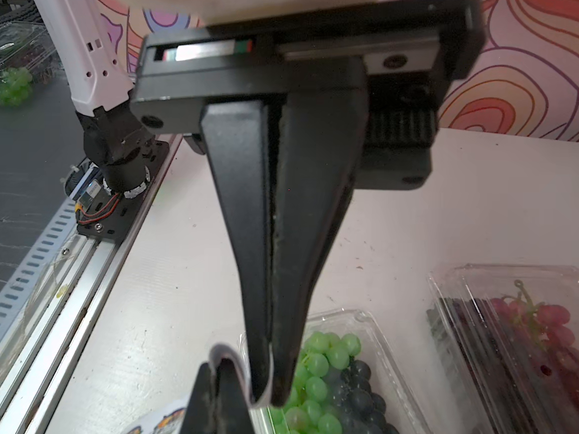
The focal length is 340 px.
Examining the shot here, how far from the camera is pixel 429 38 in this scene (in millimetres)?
104

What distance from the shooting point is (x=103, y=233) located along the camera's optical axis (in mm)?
418

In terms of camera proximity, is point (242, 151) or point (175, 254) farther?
point (175, 254)

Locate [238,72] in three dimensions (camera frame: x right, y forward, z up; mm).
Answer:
(-17, 101, 42)

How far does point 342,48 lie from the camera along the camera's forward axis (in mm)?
105

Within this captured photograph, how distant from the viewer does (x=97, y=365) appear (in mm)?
333

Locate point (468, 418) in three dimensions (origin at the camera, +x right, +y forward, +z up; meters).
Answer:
(0.159, 0.369, -0.172)

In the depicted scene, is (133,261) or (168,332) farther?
(133,261)

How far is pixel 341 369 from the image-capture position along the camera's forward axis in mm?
336

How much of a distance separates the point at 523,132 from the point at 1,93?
3.297 feet

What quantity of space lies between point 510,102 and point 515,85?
3.2 cm

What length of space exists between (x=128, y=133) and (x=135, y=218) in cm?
11.9

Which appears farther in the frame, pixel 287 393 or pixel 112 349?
pixel 112 349

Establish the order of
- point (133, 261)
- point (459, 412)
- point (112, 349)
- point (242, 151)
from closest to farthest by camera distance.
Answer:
1. point (242, 151)
2. point (112, 349)
3. point (459, 412)
4. point (133, 261)

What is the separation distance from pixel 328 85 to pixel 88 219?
1.430 feet

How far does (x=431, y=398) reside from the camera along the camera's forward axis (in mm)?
378

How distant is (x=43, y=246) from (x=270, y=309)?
0.439m

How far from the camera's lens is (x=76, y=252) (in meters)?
0.401

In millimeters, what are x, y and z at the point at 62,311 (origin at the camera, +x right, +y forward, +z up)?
(-268, 359, -105)

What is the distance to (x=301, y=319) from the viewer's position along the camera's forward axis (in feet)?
0.334

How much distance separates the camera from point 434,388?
0.385 metres

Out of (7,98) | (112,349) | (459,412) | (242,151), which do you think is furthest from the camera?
(7,98)

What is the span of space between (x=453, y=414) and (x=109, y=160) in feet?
1.475
